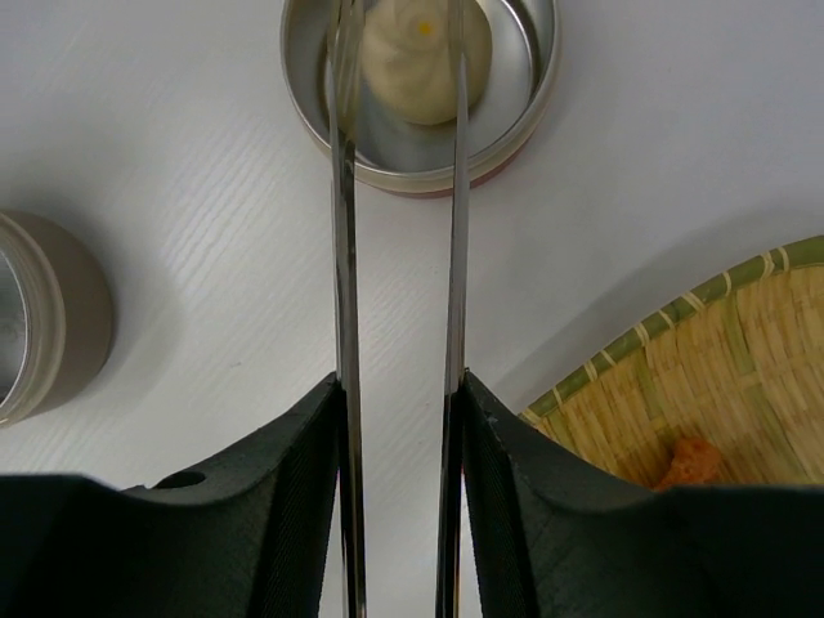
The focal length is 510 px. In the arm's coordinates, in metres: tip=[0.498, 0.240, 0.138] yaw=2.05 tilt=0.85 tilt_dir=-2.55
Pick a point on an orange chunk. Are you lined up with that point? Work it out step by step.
Orange chunk: at (695, 461)
Going straight down, the gripper lands at: (427, 346)
Gap right in the picture ~ 0.121 m
Gap up in the picture ~ -0.045 m
Picture right, in the arm's axes = (cos(yaw), sin(yaw)) = (cos(2.05), sin(2.05)) = (-0.461, 0.887)
Picture up, in the arm's axes = (-sin(yaw), cos(yaw)) = (-0.887, -0.461)
Move = gap right * picture right + gap up * picture up = 0.121 * (-0.461, 0.887) + (-0.045) * (-0.887, -0.461) = (-0.016, 0.128) m
New position = tip + move = (0.498, 0.240) + (-0.016, 0.128) = (0.482, 0.368) m
Length of the move = sqrt((-0.016)**2 + 0.128**2) = 0.129 m
Lined up (within 0.02 m)? 0.129 >= 0.02, so no
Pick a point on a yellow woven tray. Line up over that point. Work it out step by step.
Yellow woven tray: at (695, 374)
Going straight down, the gripper lands at: (427, 346)
Gap right in the picture ~ 0.125 m
Gap up in the picture ~ -0.009 m
Picture right, in the arm's axes = (cos(yaw), sin(yaw)) = (cos(2.05), sin(2.05)) = (-0.461, 0.887)
Picture up, in the arm's axes = (-sin(yaw), cos(yaw)) = (-0.887, -0.461)
Move = gap right * picture right + gap up * picture up = 0.125 * (-0.461, 0.887) + (-0.009) * (-0.887, -0.461) = (-0.050, 0.115) m
New position = tip + move = (0.498, 0.240) + (-0.050, 0.115) = (0.448, 0.355) m
Length of the move = sqrt((-0.050)**2 + 0.115**2) = 0.125 m
Lined up before the move (within 0.02 m)? 0.125 >= 0.02, so no
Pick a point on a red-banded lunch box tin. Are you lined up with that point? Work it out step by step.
Red-banded lunch box tin: at (386, 174)
Going straight down, the gripper lands at: (427, 346)
Gap right in the picture ~ -0.012 m
Gap up in the picture ~ 0.074 m
Picture right, in the arm's axes = (cos(yaw), sin(yaw)) = (cos(2.05), sin(2.05)) = (-0.461, 0.887)
Picture up, in the arm's axes = (-sin(yaw), cos(yaw)) = (-0.887, -0.461)
Move = gap right * picture right + gap up * picture up = -0.012 * (-0.461, 0.887) + 0.074 * (-0.887, -0.461) = (-0.060, -0.045) m
New position = tip + move = (0.498, 0.240) + (-0.060, -0.045) = (0.438, 0.195) m
Length of the move = sqrt((-0.060)**2 + (-0.045)**2) = 0.075 m
Lined up (within 0.02 m)? 0.075 >= 0.02, so no
